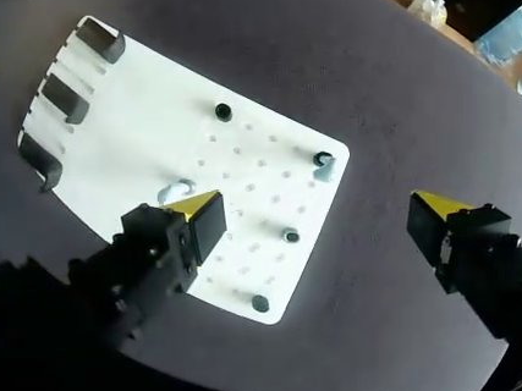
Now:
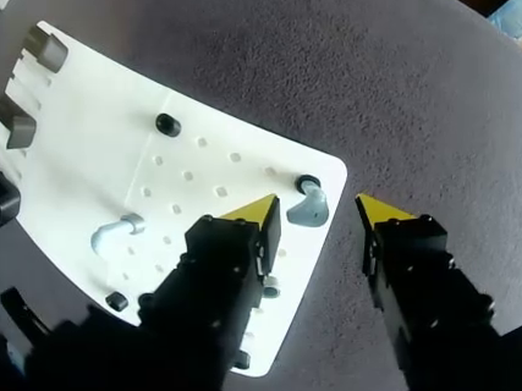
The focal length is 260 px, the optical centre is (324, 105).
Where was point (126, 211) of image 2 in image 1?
[180, 177]
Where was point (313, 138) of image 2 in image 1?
[327, 129]
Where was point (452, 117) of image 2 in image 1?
[428, 122]
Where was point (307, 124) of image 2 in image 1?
[322, 118]
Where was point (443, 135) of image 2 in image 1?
[420, 134]
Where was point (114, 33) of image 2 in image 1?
[166, 36]
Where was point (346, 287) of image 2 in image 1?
[346, 244]
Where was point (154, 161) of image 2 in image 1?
[208, 139]
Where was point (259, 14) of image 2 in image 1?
[289, 35]
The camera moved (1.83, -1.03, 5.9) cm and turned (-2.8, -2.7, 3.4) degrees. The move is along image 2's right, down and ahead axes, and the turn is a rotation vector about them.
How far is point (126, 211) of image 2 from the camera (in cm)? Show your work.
In image 1: (180, 177)
Lens distortion: too large to triangulate
Depth by eye ≈ 10.5 cm
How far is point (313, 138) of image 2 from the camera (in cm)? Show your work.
In image 1: (327, 129)
Lens distortion: small
With the camera's turn undone = (327, 129) rotated by (2.8, 2.7, -3.4) degrees = (340, 116)
Disparity in x = 340 − 313 = 27 px
Pixels from centre = 340 − 324 = 16 px
Depth = (focal length × move right − pixels from centre × move ahead) ÷ disparity = (260 × 1.83 − 16 × 5.9) ÷ 27 = (475.8 − 94.4) ÷ 27 = 381.4 ÷ 27 = 14.1 cm
